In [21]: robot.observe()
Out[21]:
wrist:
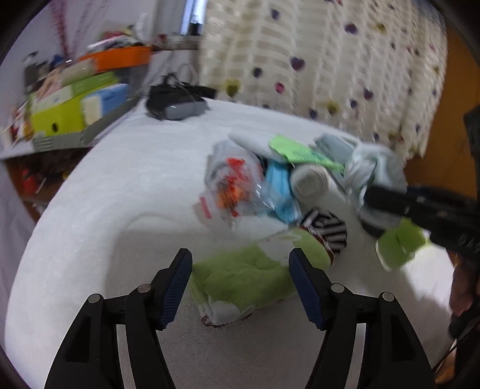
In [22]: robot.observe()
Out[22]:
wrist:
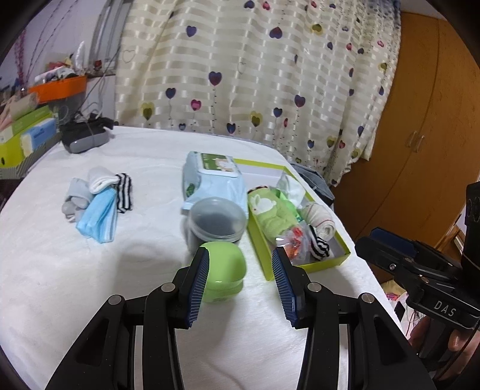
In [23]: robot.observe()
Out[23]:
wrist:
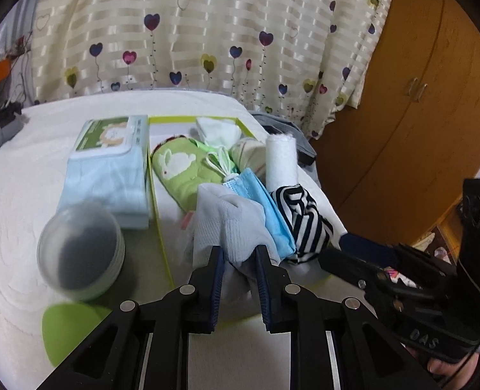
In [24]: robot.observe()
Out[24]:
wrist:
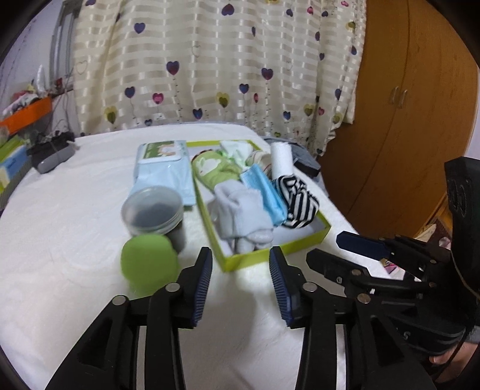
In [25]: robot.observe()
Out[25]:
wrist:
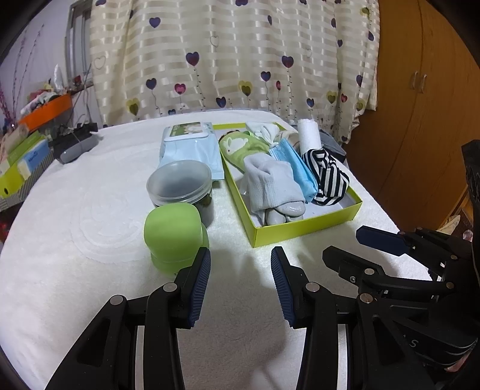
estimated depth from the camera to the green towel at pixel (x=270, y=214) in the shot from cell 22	0.292 metres.
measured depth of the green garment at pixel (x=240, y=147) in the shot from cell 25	0.277 metres.
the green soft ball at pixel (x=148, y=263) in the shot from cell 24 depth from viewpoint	0.130 metres.
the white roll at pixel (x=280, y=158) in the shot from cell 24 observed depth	0.256 metres.
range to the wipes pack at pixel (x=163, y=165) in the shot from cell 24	0.228 metres.
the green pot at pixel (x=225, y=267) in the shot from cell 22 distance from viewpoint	0.164 metres.
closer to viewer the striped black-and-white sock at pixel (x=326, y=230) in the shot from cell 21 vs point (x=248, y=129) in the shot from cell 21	The striped black-and-white sock at pixel (x=326, y=230) in the shot from cell 21.
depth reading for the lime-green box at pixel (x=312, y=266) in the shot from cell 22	0.231 metres.
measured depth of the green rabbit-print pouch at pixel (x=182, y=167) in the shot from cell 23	0.196 metres.
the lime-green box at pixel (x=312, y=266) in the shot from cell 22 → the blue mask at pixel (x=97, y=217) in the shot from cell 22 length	0.298 metres.
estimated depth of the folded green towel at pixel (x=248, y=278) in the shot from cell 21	0.110 metres.
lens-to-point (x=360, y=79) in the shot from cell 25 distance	0.617 metres.
